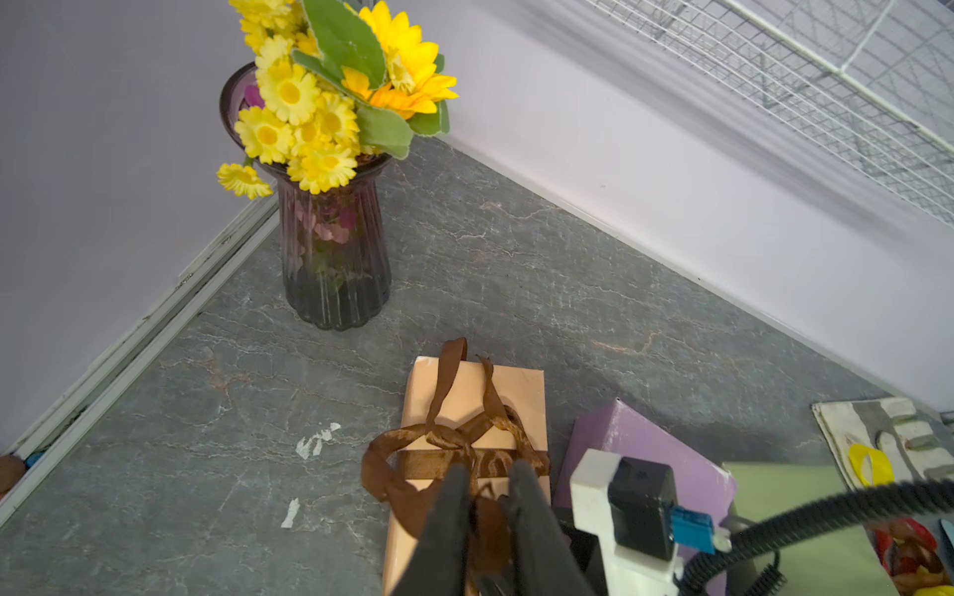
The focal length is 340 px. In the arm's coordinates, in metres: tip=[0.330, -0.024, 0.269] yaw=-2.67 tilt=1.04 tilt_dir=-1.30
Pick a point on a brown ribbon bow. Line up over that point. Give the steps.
Brown ribbon bow: at (385, 483)
Going straight down, the gripper lands at: (399, 496)
Offset right in the image: about -0.010 m
Offset up in the image: about 0.009 m
Image right, in the arm's axes = (cos(yaw), sin(yaw)) = (cos(-2.67), sin(-2.67)) = (-0.891, -0.454)
Image up, in the arm's axes = (-sin(yaw), cos(yaw)) = (0.454, -0.891)
Move = offset right * image right + offset up * image up = -0.010 * (-0.891, -0.454) + 0.009 * (0.454, -0.891) = (0.013, -0.003) m
Target = tip + move = (0.330, -0.024) + (0.013, -0.003) = (0.343, -0.027) m
Distance to move = sqrt(0.013^2 + (-0.003)^2) = 0.013 m
Lined up already (within 0.02 m)? 0.013 < 0.02, so yes
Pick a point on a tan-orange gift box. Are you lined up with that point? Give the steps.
Tan-orange gift box: at (518, 383)
Going straight down, the gripper lands at: (399, 496)
Offset right in the image: about 0.101 m
Offset up in the image: about 0.089 m
Image right, in the arm's axes = (cos(yaw), sin(yaw)) = (cos(-2.67), sin(-2.67)) = (-0.891, -0.454)
Image up, in the arm's axes = (-sin(yaw), cos(yaw)) = (0.454, -0.891)
Move = offset right * image right + offset up * image up = 0.101 * (-0.891, -0.454) + 0.089 * (0.454, -0.891) = (-0.050, -0.125) m
Target = tip + move = (0.330, -0.024) + (-0.050, -0.125) = (0.280, -0.149) m
Distance to move = sqrt((-0.050)^2 + (-0.125)^2) = 0.135 m
Lined up (within 0.02 m)? 0.135 >= 0.02, so no
